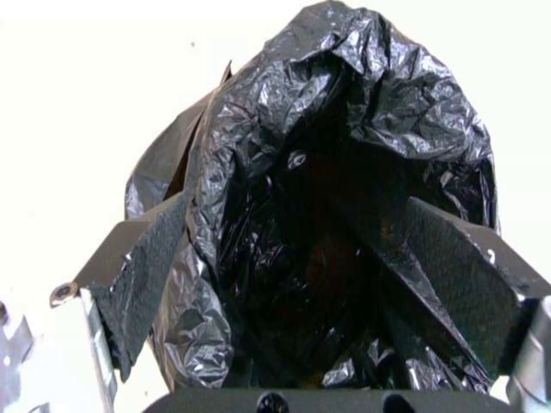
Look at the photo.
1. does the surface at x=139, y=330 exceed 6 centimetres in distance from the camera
yep
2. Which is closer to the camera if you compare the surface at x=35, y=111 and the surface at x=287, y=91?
It's the surface at x=287, y=91.
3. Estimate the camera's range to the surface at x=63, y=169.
Looks like 33.3 centimetres.
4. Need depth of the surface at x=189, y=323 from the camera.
I'd estimate 13.0 centimetres.
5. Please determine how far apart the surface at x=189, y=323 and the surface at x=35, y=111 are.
Close to 33.0 centimetres.
